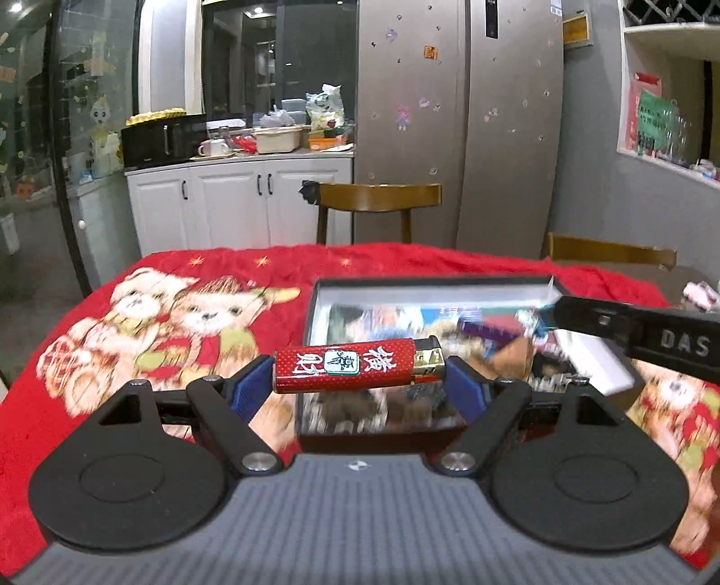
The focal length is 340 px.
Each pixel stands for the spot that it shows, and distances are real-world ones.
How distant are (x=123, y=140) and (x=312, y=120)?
46.78 inches

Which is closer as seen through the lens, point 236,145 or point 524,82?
point 524,82

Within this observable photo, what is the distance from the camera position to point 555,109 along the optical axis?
1.192 meters

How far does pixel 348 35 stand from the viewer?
171.3 cm

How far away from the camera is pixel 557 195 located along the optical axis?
1416 millimetres

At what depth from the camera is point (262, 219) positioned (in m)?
1.796

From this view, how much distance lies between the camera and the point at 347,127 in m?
1.739

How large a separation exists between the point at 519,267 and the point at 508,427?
49.3cm

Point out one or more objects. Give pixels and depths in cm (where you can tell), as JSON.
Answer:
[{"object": "red lighter", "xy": [358, 367], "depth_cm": 15.0}, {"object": "tabletop", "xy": [90, 405]}, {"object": "open box", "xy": [432, 288], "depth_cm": 41.0}]

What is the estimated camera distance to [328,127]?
1751 mm

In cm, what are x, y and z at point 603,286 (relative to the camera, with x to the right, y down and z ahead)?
(41.1, 0.5, 46.4)

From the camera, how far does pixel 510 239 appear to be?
4.850 ft

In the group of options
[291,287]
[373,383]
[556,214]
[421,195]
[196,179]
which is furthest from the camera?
[196,179]

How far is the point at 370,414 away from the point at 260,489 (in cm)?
20.1

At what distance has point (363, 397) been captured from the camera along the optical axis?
9.66 inches

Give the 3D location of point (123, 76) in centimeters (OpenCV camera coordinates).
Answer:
(-156.8, -137.6, 149.4)

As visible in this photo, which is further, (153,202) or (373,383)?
(153,202)

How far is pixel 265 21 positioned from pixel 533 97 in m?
1.722
